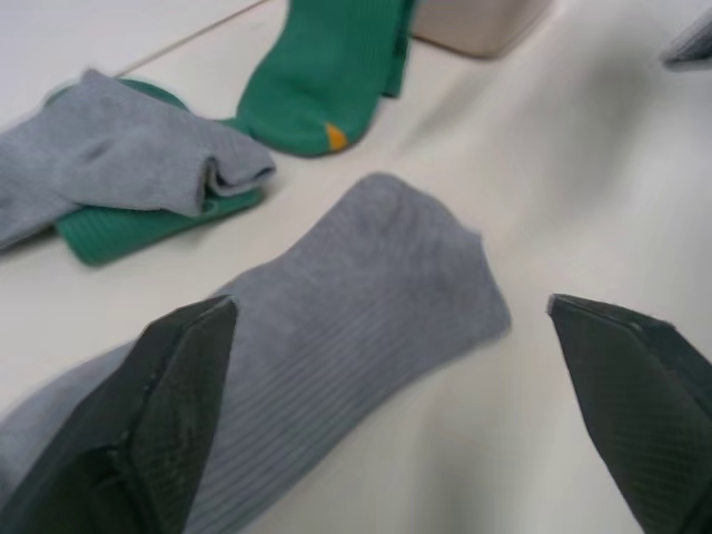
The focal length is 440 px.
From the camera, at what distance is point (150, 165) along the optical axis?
189 millimetres

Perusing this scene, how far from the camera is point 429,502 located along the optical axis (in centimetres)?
14.0

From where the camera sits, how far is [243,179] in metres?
0.197

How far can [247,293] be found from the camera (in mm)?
182

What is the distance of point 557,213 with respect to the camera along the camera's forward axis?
21.5cm

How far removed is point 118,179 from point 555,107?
9.78 inches

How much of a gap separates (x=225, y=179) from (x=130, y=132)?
0.055 metres

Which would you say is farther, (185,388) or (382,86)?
(382,86)

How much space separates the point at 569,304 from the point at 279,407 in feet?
0.340

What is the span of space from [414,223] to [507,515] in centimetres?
12.1

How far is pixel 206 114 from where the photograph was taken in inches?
10.36

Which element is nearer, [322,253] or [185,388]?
[185,388]

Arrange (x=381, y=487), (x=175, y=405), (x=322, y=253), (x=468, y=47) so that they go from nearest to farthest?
(x=175, y=405)
(x=381, y=487)
(x=322, y=253)
(x=468, y=47)

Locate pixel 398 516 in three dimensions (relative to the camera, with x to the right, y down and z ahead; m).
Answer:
(0.014, 0.079, 0.137)

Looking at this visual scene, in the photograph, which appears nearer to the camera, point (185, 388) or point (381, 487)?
point (185, 388)

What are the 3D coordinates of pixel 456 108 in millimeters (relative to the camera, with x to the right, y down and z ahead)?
(62, -96, 267)

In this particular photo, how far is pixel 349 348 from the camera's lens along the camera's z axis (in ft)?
0.551

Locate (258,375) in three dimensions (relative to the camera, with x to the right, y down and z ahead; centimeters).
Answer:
(-3.5, 4.0, 16.1)

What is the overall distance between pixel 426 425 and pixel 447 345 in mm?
31

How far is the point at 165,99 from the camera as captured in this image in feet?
0.728

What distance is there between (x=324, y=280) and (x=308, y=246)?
0.020 meters

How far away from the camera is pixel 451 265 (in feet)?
0.623

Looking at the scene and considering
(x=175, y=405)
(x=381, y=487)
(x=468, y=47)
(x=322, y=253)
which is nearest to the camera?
(x=175, y=405)
